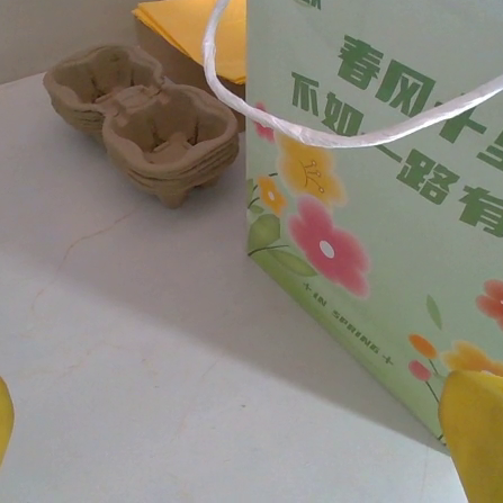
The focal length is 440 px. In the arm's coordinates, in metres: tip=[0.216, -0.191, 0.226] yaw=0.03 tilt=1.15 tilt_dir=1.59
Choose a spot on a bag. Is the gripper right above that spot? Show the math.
Bag: at (418, 177)
Spot straight below the gripper: below the picture
Gap right in the picture ≈ 0.080 m
Gap up in the picture ≈ 0.099 m
Picture right, in the arm's axes = (cos(yaw), sin(yaw)) = (cos(0.03), sin(0.03)) = (1.000, 0.030)
Picture up, in the arm's axes = (-sin(yaw), cos(yaw)) = (-0.030, 1.000)
Move = gap right · picture right + gap up · picture up = 0.080 · (1.000, 0.030) + 0.099 · (-0.030, 1.000) = (0.077, 0.101) m
New position = tip + move = (0.216, -0.191) + (0.077, 0.101) = (0.293, -0.090) m
Length of the move = √(0.077² + 0.101²) = 0.127 m
Lined up (within 0.02 m)? 0.127 ≥ 0.02, so no
